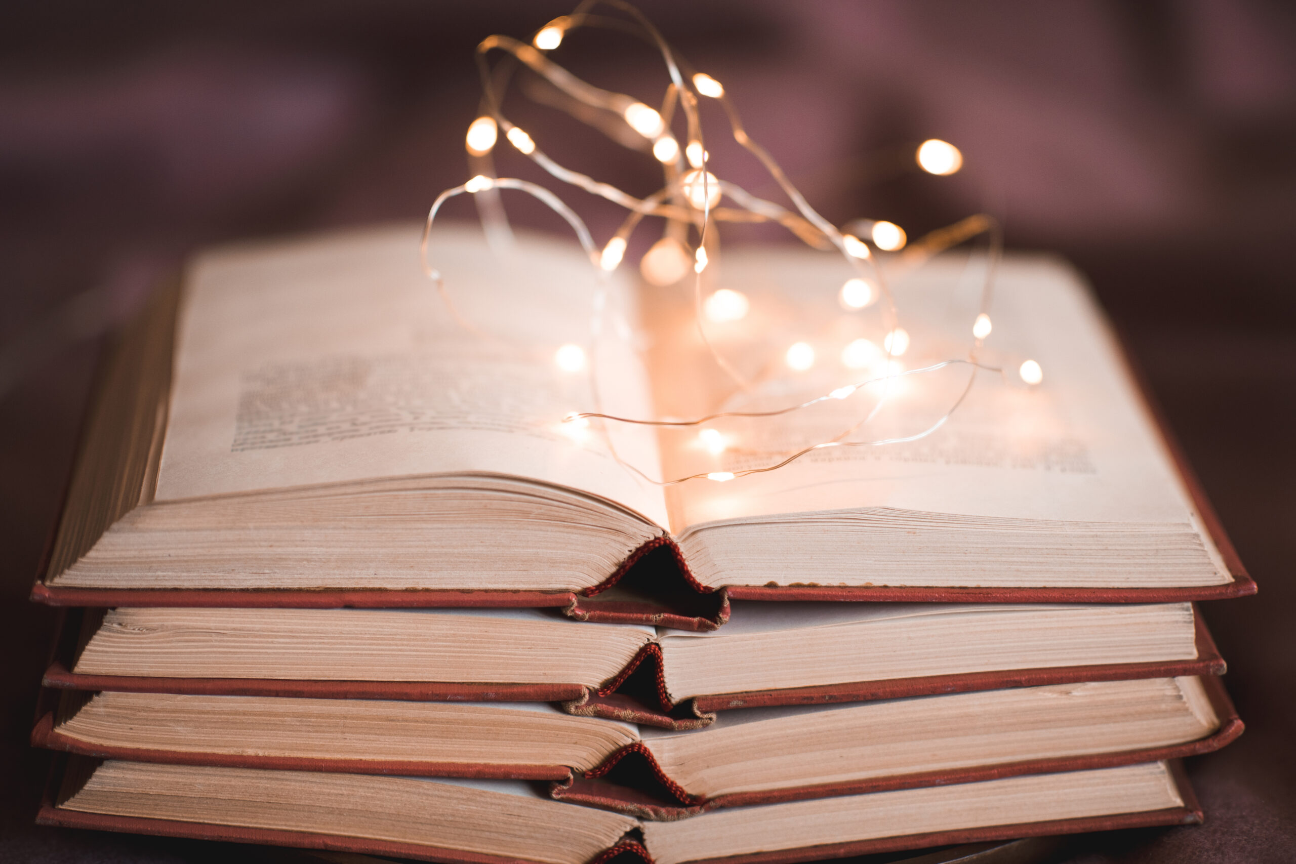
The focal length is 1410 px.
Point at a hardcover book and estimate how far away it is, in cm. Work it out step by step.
Position in the image: (578, 517)
Edges: (88, 426), (1177, 462)
Size in pixels = √((1177 - 88)² + (462 - 426)²) = 1090 px
Real size ≈ 25.6 cm
Depth = focal length × real size / size in pixels = 1410 × 25.6 / 1090 = 33.1 cm
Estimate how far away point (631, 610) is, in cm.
31.1
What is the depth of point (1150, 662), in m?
0.330
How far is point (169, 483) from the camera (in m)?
0.316
